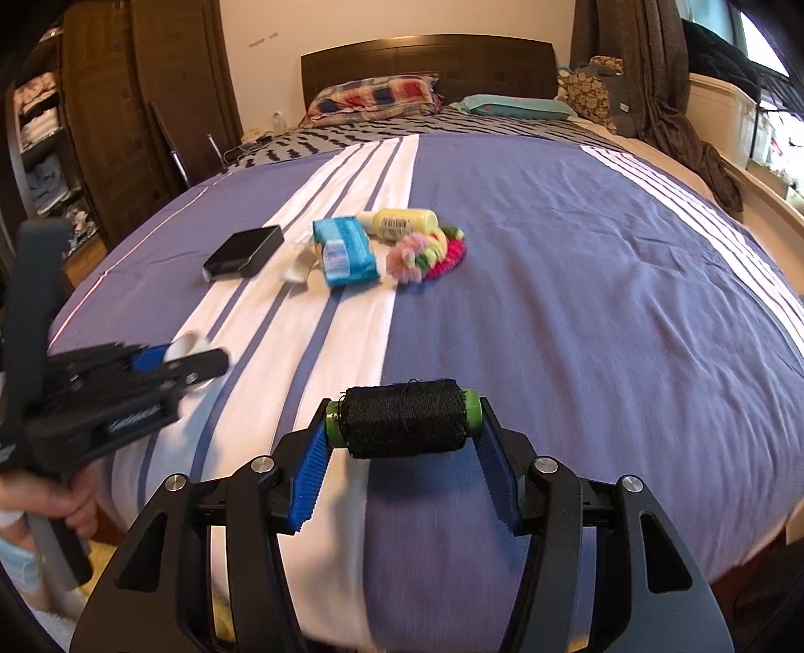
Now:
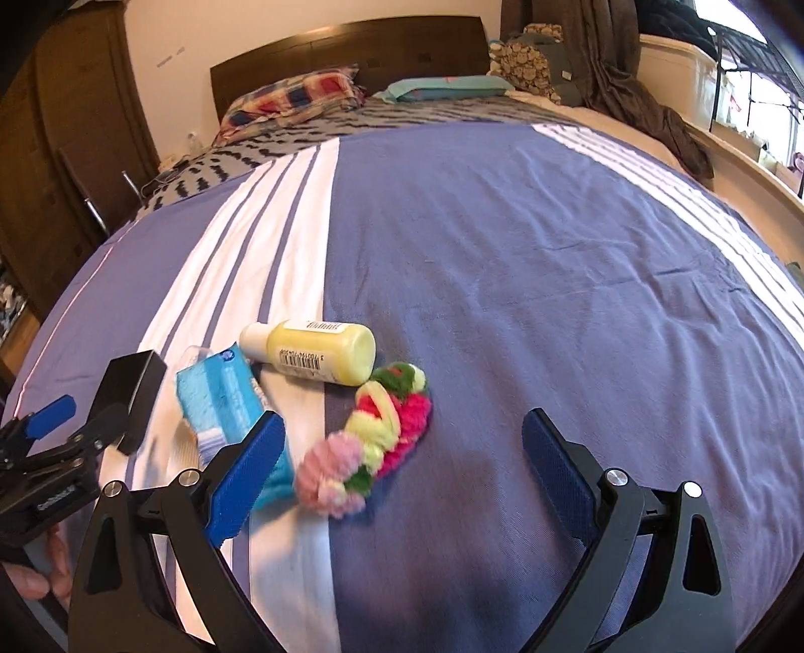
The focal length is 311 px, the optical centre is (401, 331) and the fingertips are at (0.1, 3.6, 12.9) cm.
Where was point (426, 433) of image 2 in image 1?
[461, 262]
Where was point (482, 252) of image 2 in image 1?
[512, 206]
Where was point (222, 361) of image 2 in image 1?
[345, 219]
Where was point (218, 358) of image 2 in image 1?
[342, 218]
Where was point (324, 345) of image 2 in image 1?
[410, 216]
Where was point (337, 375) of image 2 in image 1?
[415, 229]
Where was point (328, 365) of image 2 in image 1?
[411, 225]
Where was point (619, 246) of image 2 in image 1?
[613, 219]
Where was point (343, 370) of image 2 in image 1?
[419, 229]
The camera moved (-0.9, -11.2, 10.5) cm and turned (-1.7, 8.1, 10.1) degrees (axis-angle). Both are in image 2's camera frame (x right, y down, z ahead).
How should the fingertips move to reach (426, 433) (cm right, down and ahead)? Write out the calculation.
Match in image 1: (461, 262)
Lens distortion: small
Corrected for the turn = (461, 262) rotated by (1.7, -8.1, -10.1) degrees = (403, 248)
Shift in y = 248 - 433 = -185 px
Pixels from centre = 248 - 331 = -83 px
Depth = (focal length * move down - pixels from centre * move ahead) / shift = (311 * (-11.2) - (-83) * 10.5) / (-185) = (-3483.2 - (-871.5)) / (-185) = -2611.7 / (-185) = 14.1 cm
Right of the camera ≈ 1.2 cm
Down from the camera ≈ 4.8 cm
From the fingertips = (right, down, depth) - fingertips = (1.2, 4.8, 14.1) - (0.1, 3.6, 12.9) = (1.1, 1.2, 1.2) cm
Between the fingers? maybe
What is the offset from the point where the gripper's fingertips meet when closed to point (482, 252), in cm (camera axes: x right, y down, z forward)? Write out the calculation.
Match in image 1: (512, 206)
Lens distortion: too large to triangulate
Depth ≈ 22.7 cm
Right of the camera ≈ 6.2 cm
Down from the camera ≈ -6.0 cm
From the fingertips = (right, down, depth) - fingertips = (6.2, -6.0, 22.7) - (0.1, 3.6, 12.9) = (6.1, -9.6, 9.8) cm
Between the fingers? no
